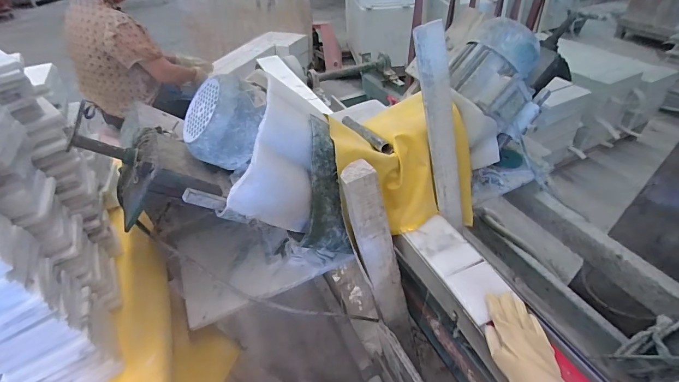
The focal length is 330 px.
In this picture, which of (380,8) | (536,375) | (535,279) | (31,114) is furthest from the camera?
(380,8)

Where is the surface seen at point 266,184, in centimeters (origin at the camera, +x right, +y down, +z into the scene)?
(-11.6, -1.1, 52.3)

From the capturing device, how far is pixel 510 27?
674 mm

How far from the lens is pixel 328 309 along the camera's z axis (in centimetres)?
130.1

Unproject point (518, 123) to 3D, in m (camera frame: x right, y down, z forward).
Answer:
(0.412, -0.155, 0.757)

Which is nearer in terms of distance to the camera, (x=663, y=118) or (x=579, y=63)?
(x=579, y=63)

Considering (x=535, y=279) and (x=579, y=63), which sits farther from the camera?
(x=579, y=63)

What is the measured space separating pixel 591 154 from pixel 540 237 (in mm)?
641

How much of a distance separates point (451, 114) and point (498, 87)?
0.116 meters

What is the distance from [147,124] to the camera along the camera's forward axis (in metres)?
0.700

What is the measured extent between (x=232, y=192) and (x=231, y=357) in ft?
1.311

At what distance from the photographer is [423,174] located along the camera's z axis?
0.693 m

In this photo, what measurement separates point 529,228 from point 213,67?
1.992m

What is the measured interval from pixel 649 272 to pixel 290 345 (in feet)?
4.003

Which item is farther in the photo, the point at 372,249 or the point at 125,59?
the point at 125,59

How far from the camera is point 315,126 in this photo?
0.606 m

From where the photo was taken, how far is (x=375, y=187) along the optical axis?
2.009 ft

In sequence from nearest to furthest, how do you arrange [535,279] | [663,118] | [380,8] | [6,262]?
[6,262]
[535,279]
[663,118]
[380,8]

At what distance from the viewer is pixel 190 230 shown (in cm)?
82.4

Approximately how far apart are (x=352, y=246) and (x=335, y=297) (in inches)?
24.93

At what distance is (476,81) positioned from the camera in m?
0.704

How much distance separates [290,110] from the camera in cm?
56.0

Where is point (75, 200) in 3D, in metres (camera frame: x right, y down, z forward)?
(-0.481, 0.017, 0.599)
